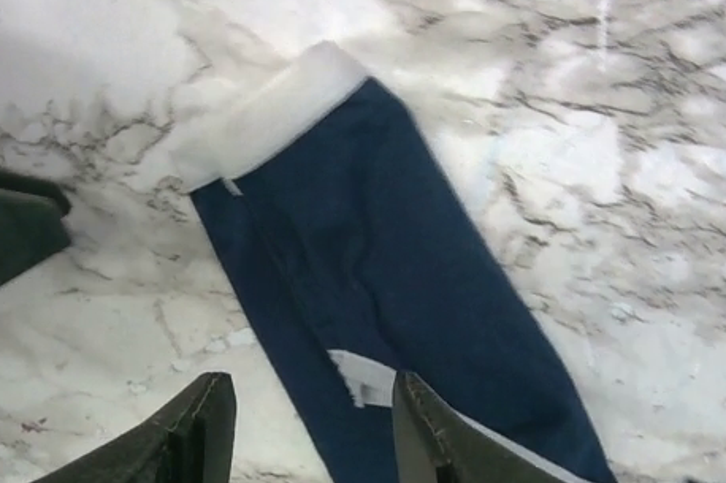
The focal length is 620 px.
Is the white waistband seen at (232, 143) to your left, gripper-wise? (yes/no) yes
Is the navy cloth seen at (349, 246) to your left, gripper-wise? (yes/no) no
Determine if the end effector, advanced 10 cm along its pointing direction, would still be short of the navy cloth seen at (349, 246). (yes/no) no
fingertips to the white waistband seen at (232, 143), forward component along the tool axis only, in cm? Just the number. 11.1
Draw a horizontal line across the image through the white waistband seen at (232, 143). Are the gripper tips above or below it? below
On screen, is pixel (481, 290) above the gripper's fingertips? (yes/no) yes
